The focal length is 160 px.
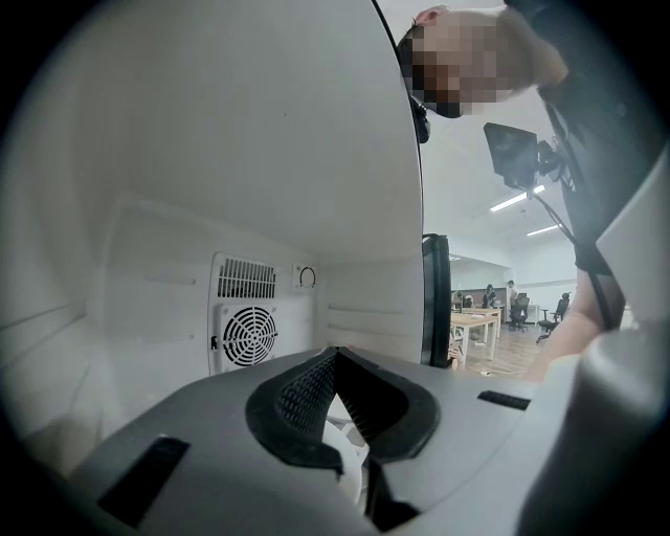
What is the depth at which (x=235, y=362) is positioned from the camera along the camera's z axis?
163 millimetres

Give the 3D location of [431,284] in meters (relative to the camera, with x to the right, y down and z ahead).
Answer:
(0.181, 0.024, 0.266)

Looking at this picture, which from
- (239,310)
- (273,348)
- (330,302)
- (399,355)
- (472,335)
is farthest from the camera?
(472,335)

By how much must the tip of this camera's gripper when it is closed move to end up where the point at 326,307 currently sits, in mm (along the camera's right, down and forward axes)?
(-25, 24, 226)

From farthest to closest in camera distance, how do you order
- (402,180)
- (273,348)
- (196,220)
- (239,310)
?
1. (273,348)
2. (239,310)
3. (196,220)
4. (402,180)

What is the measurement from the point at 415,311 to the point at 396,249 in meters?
0.115

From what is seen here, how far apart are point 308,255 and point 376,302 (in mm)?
157

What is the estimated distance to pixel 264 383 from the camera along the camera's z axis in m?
0.061

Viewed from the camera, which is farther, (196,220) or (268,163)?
(196,220)

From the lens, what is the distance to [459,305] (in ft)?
11.844

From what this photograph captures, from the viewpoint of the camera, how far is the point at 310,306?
314 mm

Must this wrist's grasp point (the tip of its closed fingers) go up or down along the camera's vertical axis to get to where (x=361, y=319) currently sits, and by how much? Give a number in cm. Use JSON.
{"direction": "down", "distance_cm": 4.1}

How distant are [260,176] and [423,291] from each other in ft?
0.927

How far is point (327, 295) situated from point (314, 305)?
1.36 inches

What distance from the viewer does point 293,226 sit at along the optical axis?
0.180 meters

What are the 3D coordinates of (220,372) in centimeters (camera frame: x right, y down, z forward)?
(-13.7, 12.2, 14.7)

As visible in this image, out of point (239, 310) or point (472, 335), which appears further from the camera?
point (472, 335)

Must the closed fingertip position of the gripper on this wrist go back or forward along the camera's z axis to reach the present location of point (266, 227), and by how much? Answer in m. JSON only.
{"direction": "forward", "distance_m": 0.071}

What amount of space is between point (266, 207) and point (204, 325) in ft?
0.476

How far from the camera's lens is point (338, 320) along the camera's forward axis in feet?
1.051

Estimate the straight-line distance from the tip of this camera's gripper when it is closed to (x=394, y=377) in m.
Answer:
0.048

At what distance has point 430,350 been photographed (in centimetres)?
24.9

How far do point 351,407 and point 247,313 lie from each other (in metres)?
0.163

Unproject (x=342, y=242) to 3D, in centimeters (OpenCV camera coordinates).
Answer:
(1.3, -4.2, 22.8)

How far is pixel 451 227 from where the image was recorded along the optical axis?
309.0 cm

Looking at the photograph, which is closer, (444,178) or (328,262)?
(328,262)

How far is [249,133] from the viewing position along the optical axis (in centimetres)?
5.9
